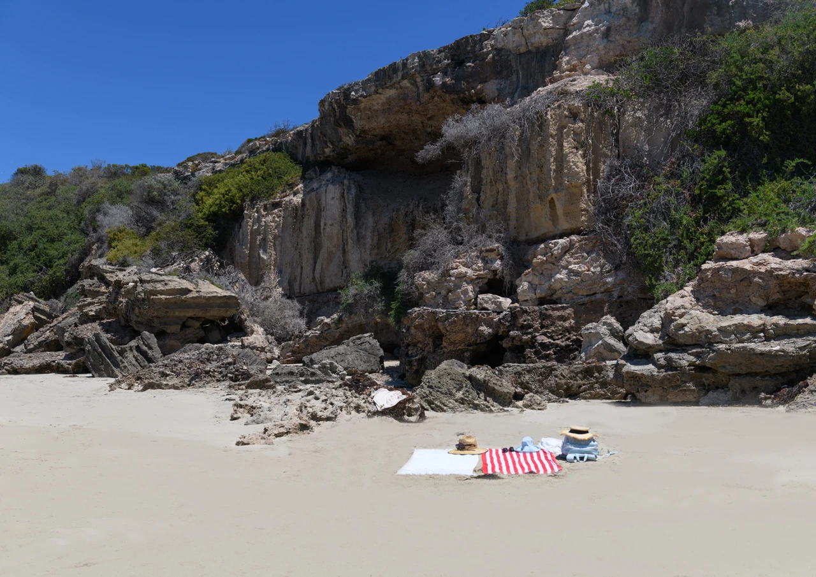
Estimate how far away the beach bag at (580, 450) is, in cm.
527.0
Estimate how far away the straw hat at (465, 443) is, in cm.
553.9
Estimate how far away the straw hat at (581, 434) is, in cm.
529.7
